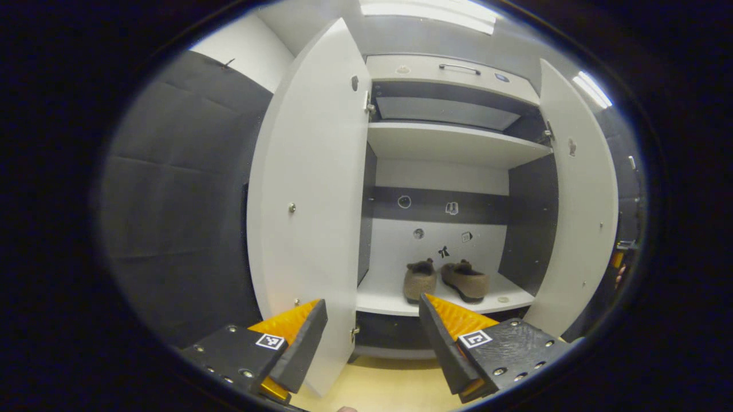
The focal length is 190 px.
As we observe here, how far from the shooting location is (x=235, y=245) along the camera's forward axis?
2.609 ft

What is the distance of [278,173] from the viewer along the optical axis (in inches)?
5.00

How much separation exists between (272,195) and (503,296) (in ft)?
2.086

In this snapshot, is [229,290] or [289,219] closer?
[289,219]

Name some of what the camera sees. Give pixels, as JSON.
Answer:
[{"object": "shoe cabinet", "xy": [452, 143]}]

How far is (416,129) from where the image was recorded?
39.0cm

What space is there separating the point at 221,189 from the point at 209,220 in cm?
19.6

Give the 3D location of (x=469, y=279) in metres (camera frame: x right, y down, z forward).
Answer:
(0.273, 0.216, 0.395)

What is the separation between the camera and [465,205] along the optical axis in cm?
62.0

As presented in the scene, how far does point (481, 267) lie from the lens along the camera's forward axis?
59.8cm

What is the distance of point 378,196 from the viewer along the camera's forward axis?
681 millimetres

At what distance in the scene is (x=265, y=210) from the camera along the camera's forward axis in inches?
4.60

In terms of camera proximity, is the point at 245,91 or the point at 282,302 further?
the point at 245,91

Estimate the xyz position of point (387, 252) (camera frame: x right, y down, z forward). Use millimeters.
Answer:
(81, 190, 672)

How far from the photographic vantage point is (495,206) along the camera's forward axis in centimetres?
59.4

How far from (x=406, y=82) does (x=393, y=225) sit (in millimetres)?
552

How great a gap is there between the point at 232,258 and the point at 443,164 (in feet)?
3.753
